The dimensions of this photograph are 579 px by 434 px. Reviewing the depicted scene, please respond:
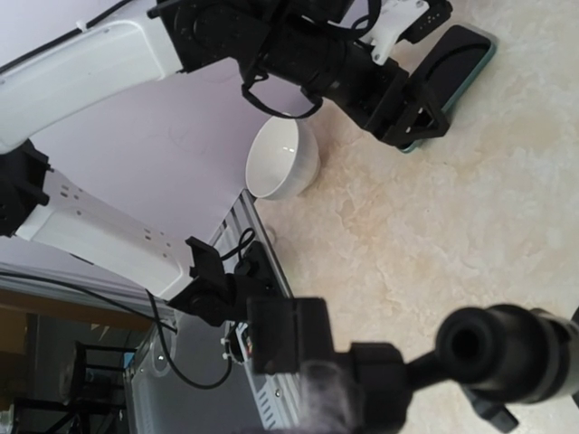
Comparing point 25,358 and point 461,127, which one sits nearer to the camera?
point 461,127

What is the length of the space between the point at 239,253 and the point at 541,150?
0.468 m

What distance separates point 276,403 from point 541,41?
501mm

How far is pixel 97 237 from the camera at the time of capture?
0.445 meters

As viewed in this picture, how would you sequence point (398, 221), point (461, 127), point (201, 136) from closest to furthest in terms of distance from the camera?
point (461, 127)
point (398, 221)
point (201, 136)

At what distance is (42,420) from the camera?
3467 mm

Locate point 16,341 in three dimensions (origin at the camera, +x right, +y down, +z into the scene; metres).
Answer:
(-3.109, 1.436, 4.804)

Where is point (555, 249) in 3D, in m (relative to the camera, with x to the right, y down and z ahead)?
(0.213, 0.025, 0.332)

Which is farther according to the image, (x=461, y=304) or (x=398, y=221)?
(x=398, y=221)

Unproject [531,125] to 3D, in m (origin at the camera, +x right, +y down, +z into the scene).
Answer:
(0.218, -0.081, 0.375)

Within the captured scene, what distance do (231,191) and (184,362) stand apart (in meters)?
0.314

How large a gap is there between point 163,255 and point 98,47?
244 millimetres

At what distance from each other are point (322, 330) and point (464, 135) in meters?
0.369

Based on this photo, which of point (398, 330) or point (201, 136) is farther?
point (201, 136)

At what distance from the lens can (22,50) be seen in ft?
1.674

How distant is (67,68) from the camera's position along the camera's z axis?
1.052 ft

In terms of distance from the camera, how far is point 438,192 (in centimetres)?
44.5

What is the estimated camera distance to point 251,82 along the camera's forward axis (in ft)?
1.221

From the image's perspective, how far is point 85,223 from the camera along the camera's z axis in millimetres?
430

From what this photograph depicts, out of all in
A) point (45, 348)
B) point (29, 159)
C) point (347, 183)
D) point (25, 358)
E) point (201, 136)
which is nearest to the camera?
point (29, 159)

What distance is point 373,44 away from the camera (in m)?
0.403

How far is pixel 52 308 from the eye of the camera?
1.578 meters

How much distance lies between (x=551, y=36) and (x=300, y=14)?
0.234 meters
